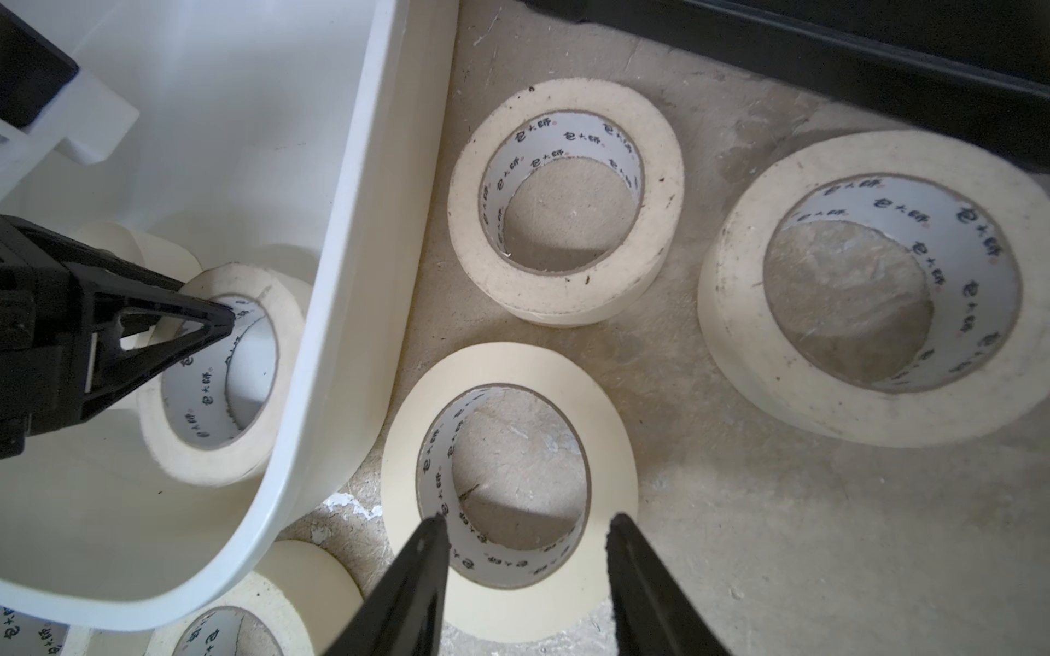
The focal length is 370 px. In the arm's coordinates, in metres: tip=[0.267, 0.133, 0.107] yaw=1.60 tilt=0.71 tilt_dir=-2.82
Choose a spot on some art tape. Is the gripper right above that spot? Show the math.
Art tape: pixel (515, 595)
Spot straight below the gripper: (571, 475)
Error right in the image ≈ -0.019 m
Error up in the image ≈ -0.040 m
Image right, in the arm's axes = (cos(yaw), sin(yaw)) = (cos(1.60), sin(1.60)) = (-0.029, 1.000)
Image up, in the arm's axes = (-sin(yaw), cos(yaw)) = (-1.000, -0.029)
Move = error right · image right + error up · image up = -0.019 · (-0.029, 1.000) + (-0.040) · (-1.000, -0.029) = (0.041, -0.018) m
New position = tip + move = (0.267, 0.133) + (0.041, -0.018) = (0.308, 0.115) m
Length of the move = √(0.041² + (-0.018)²) = 0.045 m
Lined up (within 0.02 m)? 0.045 ≥ 0.02, so no
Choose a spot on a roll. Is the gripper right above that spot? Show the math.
Roll: pixel (577, 117)
Spot straight below the gripper: (571, 475)
Error right in the image ≈ 0.012 m
Error up in the image ≈ 0.166 m
Image right, in the arm's axes = (cos(yaw), sin(yaw)) = (cos(1.60), sin(1.60)) = (-0.029, 1.000)
Image up, in the arm's axes = (-sin(yaw), cos(yaw)) = (-1.000, -0.029)
Move = error right · image right + error up · image up = 0.012 · (-0.029, 1.000) + 0.166 · (-1.000, -0.029) = (-0.166, 0.007) m
New position = tip + move = (0.267, 0.133) + (-0.166, 0.007) = (0.101, 0.140) m
Length of the move = √((-0.166)² + 0.007²) = 0.166 m
Lined up (within 0.02 m)? 0.166 ≥ 0.02, so no
